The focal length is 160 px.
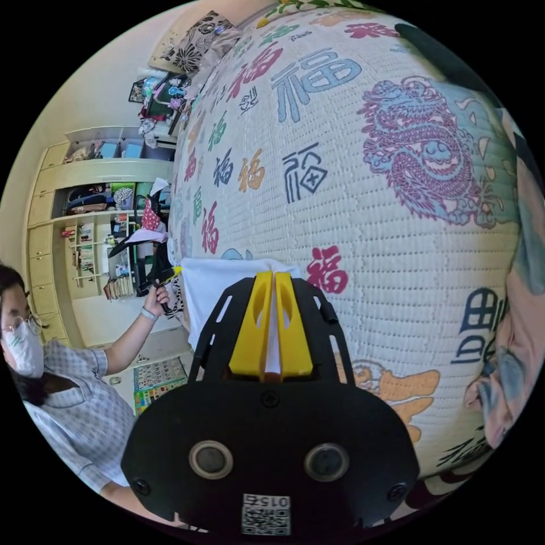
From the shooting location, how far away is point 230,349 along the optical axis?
6.6 cm

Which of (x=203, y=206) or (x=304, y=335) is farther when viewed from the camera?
(x=203, y=206)

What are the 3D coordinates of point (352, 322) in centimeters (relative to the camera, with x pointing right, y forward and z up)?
(7.7, 14.2, -4.4)

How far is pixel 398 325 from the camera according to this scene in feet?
0.36

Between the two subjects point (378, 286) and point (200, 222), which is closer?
point (378, 286)

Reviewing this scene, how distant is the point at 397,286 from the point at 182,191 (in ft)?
2.44

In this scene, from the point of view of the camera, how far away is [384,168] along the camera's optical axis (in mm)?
99

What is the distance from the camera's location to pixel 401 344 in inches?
4.26

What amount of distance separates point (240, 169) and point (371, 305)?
10.98 inches

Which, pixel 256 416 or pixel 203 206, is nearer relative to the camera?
pixel 256 416

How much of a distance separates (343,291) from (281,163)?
0.17 meters

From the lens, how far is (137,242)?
1080 mm

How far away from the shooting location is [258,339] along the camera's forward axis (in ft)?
0.23

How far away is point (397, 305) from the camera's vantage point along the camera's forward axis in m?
0.11

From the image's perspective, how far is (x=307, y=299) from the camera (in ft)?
0.30

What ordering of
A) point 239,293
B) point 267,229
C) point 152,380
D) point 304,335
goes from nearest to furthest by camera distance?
point 304,335, point 239,293, point 267,229, point 152,380

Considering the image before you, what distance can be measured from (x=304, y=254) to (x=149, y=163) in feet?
9.59

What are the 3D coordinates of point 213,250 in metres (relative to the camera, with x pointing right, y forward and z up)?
(-0.133, 0.338, 0.058)

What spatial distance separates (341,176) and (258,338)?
0.509ft

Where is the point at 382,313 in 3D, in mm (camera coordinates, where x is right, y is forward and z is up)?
(96, 120, -33)

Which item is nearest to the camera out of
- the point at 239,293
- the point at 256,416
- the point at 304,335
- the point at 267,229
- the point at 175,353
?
the point at 256,416

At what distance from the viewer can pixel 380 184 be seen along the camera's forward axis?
106mm

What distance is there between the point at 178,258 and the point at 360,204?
2.436 ft
